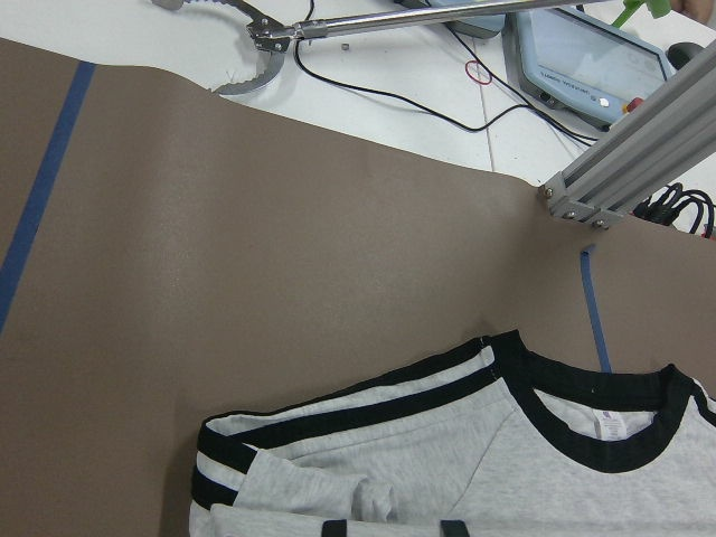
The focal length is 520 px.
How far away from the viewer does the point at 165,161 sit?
0.34m

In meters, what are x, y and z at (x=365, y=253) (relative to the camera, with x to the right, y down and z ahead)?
(0.005, -0.013, 0.362)

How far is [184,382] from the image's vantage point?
28.0 centimetres

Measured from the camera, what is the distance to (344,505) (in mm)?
271

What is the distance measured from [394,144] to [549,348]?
0.29 metres

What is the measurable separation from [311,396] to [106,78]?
0.818 ft

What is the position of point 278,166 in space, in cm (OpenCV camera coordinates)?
(-5.7, -7.5, 36.8)

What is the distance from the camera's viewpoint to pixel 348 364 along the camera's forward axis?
32.0cm

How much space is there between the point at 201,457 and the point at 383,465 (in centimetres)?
10.3

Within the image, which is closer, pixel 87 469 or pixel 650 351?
pixel 87 469

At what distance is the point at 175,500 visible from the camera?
0.25 meters

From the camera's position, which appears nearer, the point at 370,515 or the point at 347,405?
the point at 370,515

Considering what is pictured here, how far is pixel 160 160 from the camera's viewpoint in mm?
334

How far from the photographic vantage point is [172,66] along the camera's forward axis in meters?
0.51

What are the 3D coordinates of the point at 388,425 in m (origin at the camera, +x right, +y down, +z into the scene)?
(0.018, 0.092, 0.310)

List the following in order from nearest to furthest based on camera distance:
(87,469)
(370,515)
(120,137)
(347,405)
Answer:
(87,469) < (370,515) < (347,405) < (120,137)

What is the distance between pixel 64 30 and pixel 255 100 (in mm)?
183

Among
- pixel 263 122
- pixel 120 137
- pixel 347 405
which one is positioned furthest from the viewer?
pixel 263 122

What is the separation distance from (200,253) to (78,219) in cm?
6.9

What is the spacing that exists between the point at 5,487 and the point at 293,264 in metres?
0.19

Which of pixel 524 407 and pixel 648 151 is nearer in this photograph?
pixel 524 407

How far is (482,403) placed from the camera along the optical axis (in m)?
0.34

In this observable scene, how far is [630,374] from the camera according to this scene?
1.318ft
